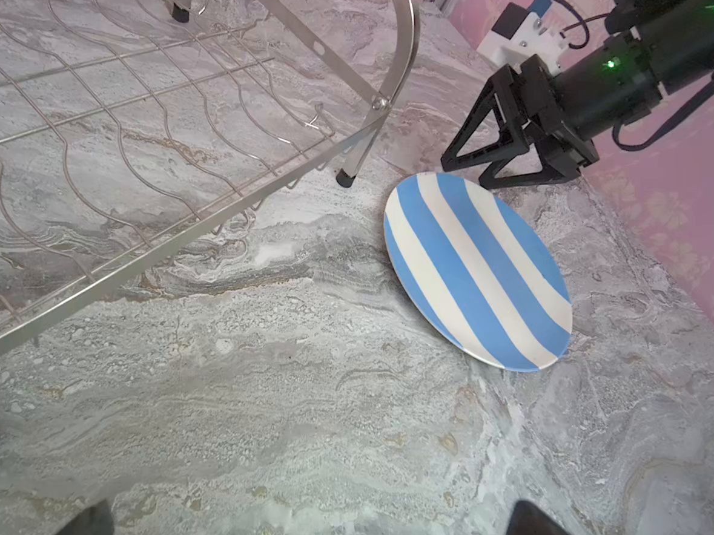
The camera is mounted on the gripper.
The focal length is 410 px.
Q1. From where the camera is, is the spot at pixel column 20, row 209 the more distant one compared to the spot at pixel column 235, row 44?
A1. No

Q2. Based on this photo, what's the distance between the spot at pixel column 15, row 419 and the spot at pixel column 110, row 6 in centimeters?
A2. 35.5 cm

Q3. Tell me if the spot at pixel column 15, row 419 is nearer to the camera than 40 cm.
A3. Yes

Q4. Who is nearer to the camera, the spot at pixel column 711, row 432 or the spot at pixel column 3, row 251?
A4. The spot at pixel column 3, row 251

